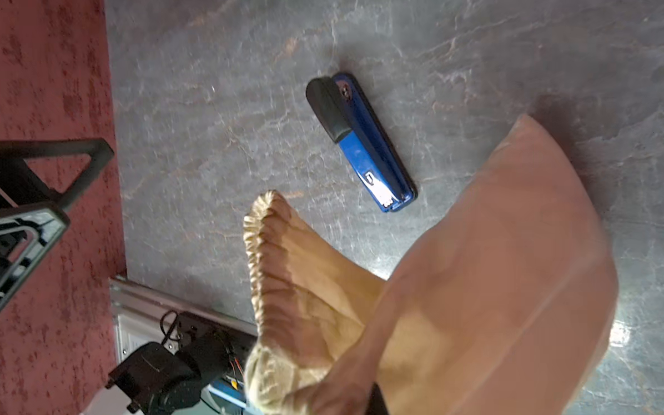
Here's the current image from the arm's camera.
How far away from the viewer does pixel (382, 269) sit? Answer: 42.8 centimeters
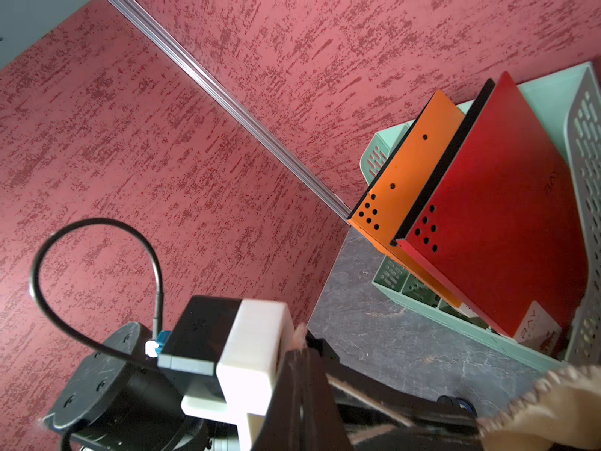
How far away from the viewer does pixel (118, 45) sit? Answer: 63.3 centimeters
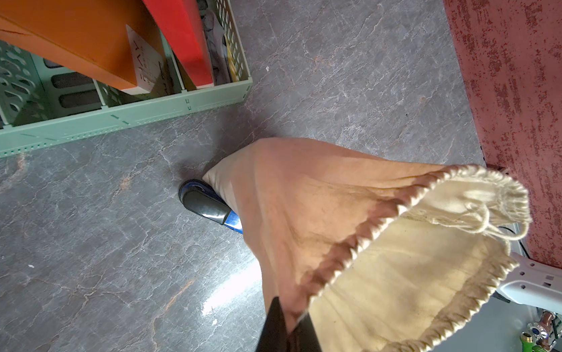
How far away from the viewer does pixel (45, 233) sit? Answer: 30.3 centimeters
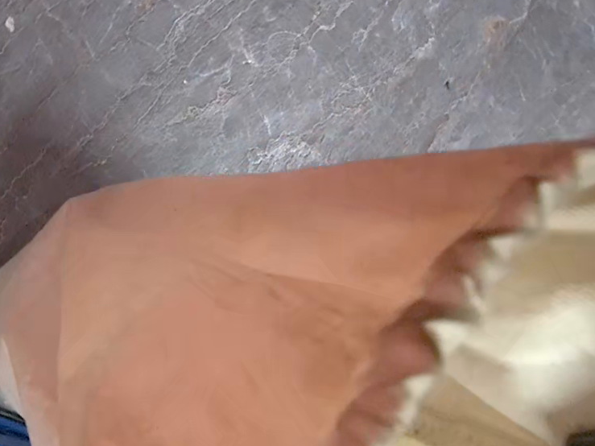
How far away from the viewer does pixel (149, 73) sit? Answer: 35.3 centimeters
